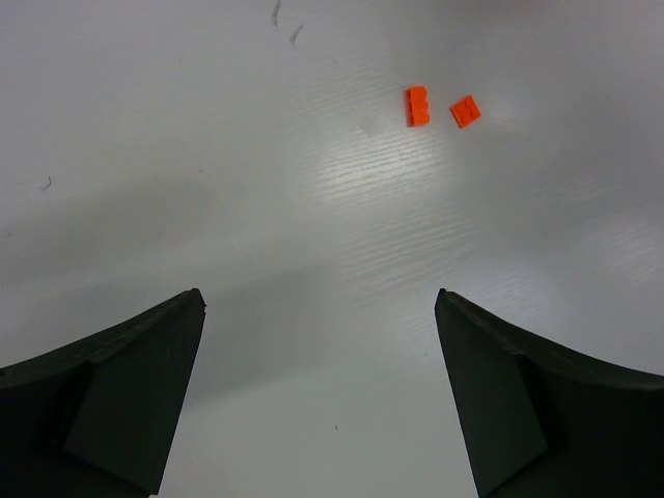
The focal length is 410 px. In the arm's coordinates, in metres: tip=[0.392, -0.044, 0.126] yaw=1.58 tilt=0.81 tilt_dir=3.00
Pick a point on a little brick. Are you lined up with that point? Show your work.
Little brick: pixel (418, 105)
Spot straight below the gripper: (298, 265)
Gap right in the picture ≈ 0.078 m
Gap up in the picture ≈ 0.102 m
Picture right, in the arm's axes = (cos(yaw), sin(yaw)) = (cos(1.58), sin(1.58)) = (-0.009, 1.000)
Picture up, in the arm's axes = (-sin(yaw), cos(yaw)) = (-1.000, -0.009)
Move = gap right * picture right + gap up * picture up = 0.078 * (-0.009, 1.000) + 0.102 * (-1.000, -0.009) = (-0.103, 0.077) m
Goal = tip + move = (0.392, -0.044) + (-0.103, 0.077) = (0.289, 0.033) m
Length of the move = sqrt((-0.103)^2 + 0.077^2) = 0.129 m
Lined up (within 0.02 m)? 0.129 >= 0.02, so no
